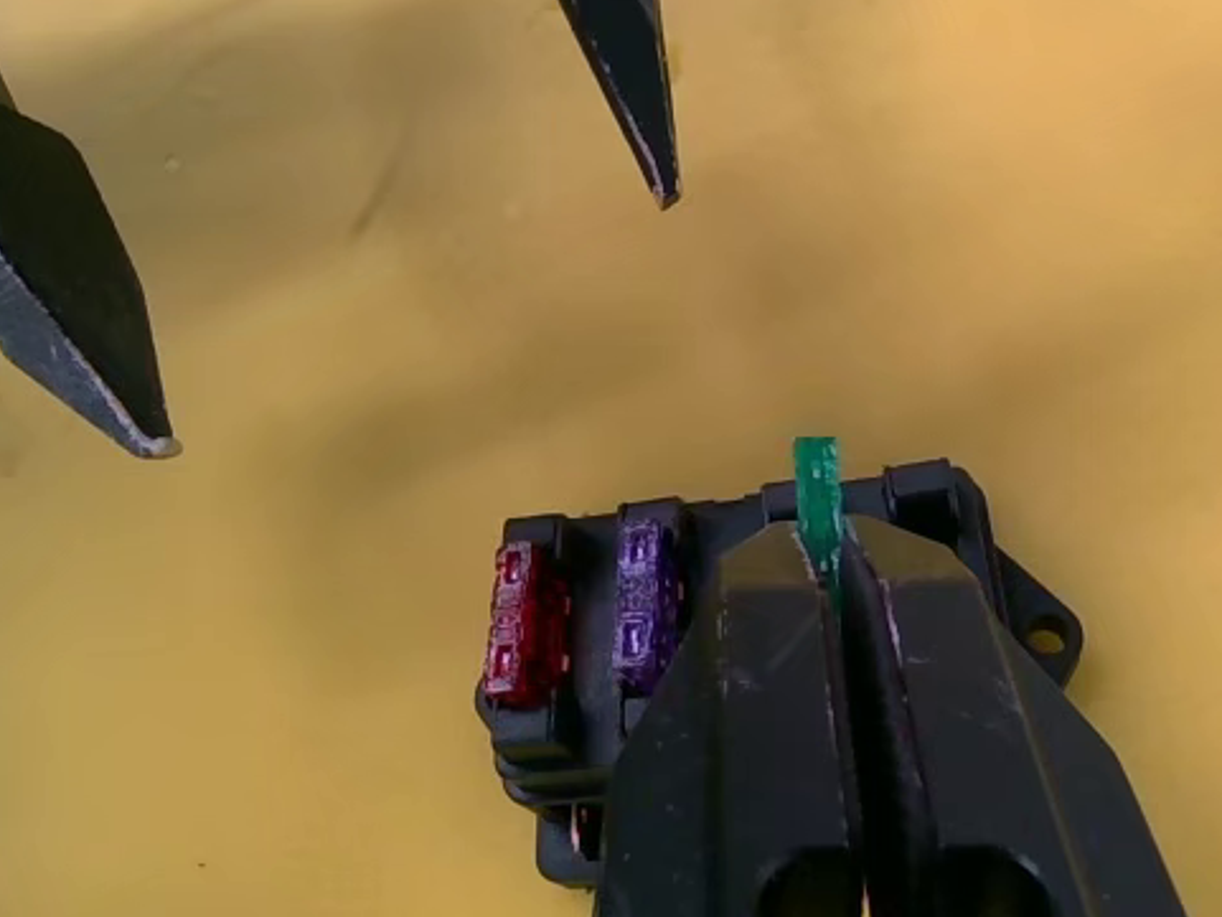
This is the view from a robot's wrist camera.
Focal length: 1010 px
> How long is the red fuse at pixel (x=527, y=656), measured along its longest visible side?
2.1 cm.
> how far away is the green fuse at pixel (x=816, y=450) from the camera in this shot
10.7 cm.
